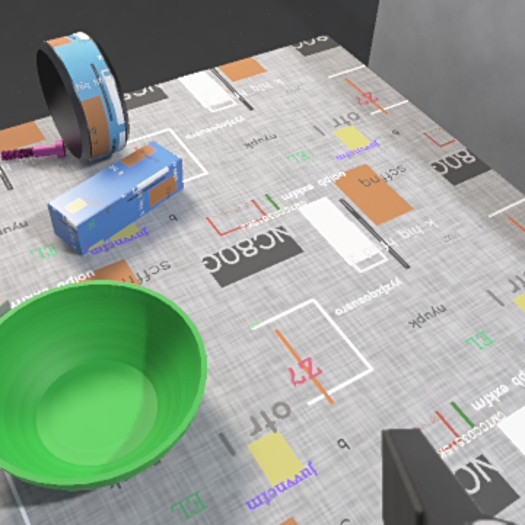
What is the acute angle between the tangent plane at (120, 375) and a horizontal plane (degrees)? 2
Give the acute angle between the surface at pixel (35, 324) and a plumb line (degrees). 23
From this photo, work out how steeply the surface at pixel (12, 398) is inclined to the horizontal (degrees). 47
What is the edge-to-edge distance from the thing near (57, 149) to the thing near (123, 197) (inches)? 2.2
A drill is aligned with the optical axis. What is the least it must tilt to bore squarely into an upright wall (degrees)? 48
